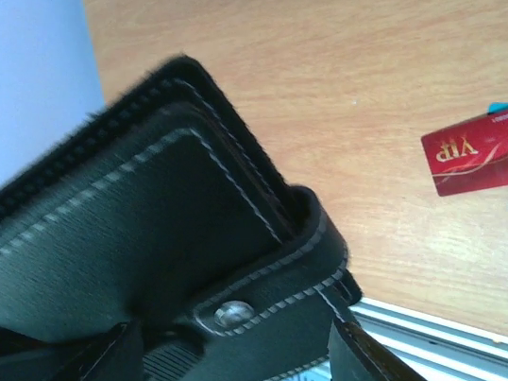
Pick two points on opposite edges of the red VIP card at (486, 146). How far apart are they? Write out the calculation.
Physical span ≈ 5.3 cm
Opposite edges: (478, 117), (497, 185)
Apparent span = √((497 − 478)² + (185 − 117)²) = 71 px
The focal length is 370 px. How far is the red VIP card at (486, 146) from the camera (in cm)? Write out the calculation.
Distance from the camera = focal length × physical span ÷ apparent span = 370 × 5.3 ÷ 71 = 27.6 cm
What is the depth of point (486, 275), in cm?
30.5
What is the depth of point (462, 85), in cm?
27.6
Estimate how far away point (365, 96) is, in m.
0.328
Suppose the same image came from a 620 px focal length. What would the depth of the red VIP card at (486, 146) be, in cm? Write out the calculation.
Distance from the camera = focal length × physical span ÷ apparent span = 620 × 5.3 ÷ 71 = 46.3 cm
